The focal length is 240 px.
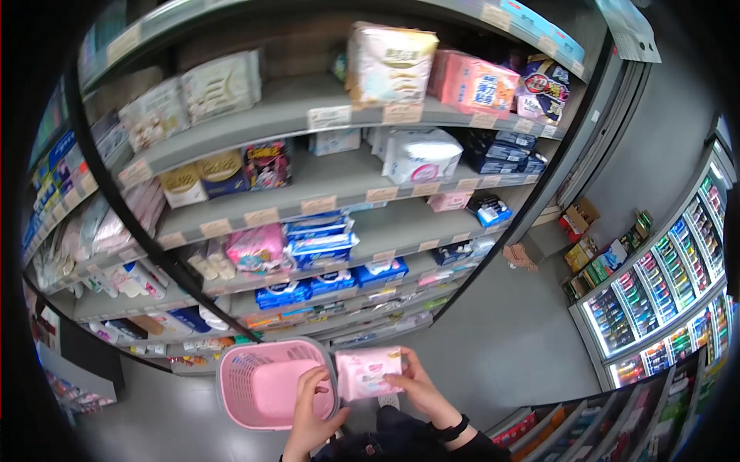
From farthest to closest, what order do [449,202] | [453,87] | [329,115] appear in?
1. [449,202]
2. [453,87]
3. [329,115]

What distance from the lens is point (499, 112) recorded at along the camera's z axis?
0.323 m

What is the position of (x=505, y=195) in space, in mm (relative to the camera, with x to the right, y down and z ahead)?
(396, -150, 682)

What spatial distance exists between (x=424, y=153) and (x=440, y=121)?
0.126 meters

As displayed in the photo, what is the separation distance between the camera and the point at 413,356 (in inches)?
16.00

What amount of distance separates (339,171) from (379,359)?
1.123ft

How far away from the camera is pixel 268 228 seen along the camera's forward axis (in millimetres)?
447

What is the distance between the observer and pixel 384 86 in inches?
9.57

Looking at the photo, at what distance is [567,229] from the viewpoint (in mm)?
1899

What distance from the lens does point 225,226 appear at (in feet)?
1.064

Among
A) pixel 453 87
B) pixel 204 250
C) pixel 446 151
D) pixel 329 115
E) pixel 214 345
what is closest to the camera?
pixel 329 115

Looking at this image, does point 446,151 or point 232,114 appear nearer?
point 232,114

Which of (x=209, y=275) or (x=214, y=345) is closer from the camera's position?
(x=209, y=275)

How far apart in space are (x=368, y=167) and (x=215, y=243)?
1.211 ft

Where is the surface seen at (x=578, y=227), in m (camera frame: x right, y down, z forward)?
(1.891, -0.136, 1.711)

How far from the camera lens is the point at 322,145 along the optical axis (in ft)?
1.432

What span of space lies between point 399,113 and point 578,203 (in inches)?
103.81

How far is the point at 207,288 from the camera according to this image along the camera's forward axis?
43.8 cm

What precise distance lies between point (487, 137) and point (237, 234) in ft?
1.839

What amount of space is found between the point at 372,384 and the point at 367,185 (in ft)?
1.105

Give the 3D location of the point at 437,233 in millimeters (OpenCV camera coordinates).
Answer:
(144, -22, 617)

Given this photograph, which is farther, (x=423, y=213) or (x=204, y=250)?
(x=423, y=213)

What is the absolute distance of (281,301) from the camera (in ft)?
1.931
